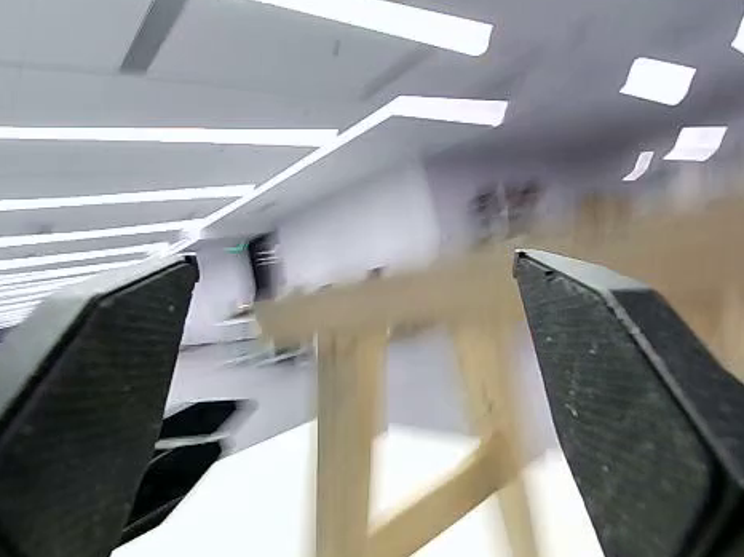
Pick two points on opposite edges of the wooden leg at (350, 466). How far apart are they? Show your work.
Physical size ~ 2.3 cm
Opposite edges: (318, 466), (370, 467)
Size in the image = sqrt((370 - 318)**2 + (467 - 466)**2) = 52 px
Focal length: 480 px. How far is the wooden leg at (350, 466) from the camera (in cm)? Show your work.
Distance from the camera = focal length * physical size / size in the image = 480 * 2.3 / 52 = 21.2 cm
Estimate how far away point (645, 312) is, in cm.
6.6
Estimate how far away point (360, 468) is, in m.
0.212
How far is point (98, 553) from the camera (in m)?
0.071
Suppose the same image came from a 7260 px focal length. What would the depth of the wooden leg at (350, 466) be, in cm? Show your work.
Distance from the camera = focal length * physical size / size in the image = 7260 * 2.3 / 52 = 321.1 cm
